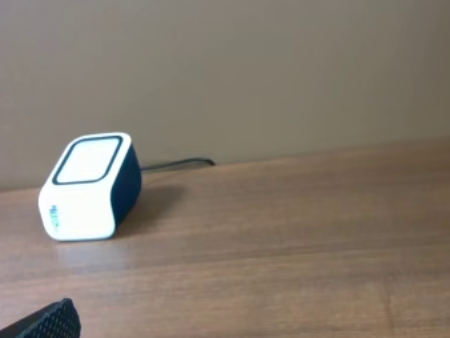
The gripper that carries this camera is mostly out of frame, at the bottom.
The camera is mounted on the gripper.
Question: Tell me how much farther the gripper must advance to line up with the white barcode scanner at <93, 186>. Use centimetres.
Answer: 35.5 cm

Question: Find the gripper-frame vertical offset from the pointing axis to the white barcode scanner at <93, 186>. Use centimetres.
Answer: Down: 15.0 cm

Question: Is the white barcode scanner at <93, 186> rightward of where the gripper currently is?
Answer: No

